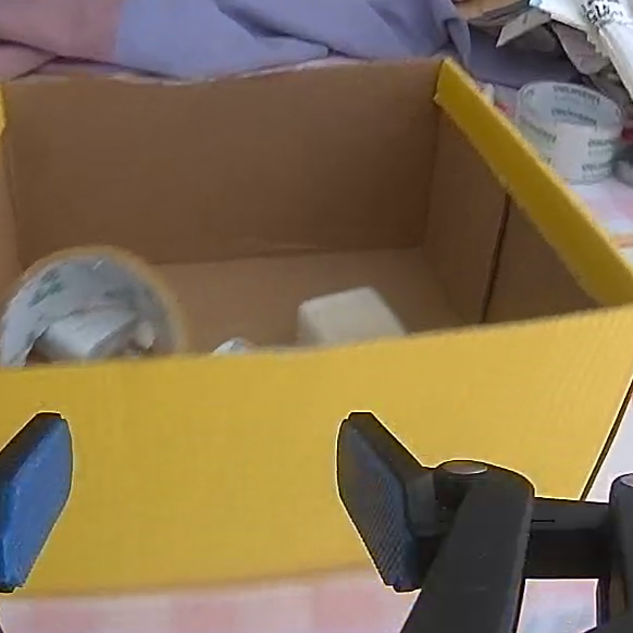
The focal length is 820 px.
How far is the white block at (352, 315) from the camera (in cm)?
39.3
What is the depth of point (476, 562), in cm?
7.4
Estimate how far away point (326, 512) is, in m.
0.26
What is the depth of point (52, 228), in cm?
43.6
